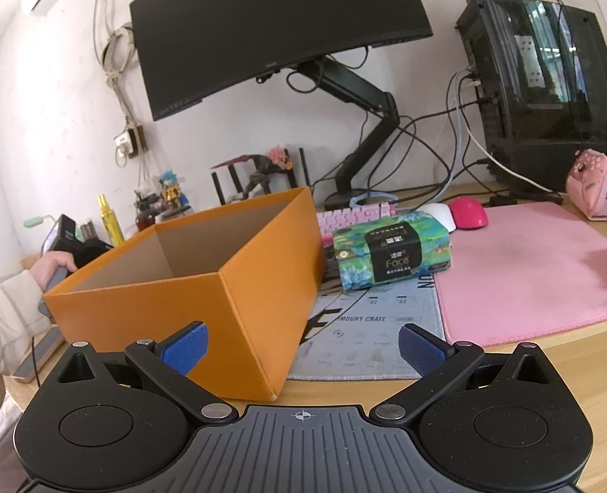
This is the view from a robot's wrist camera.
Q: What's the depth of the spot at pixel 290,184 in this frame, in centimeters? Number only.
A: 79.9
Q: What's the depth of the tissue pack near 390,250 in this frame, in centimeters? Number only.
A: 30.6
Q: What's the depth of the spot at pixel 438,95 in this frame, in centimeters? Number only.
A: 59.9
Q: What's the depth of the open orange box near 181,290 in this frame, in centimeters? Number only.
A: 17.6
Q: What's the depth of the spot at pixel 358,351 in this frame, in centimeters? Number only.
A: 23.9
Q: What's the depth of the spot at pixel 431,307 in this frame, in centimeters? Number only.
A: 26.5
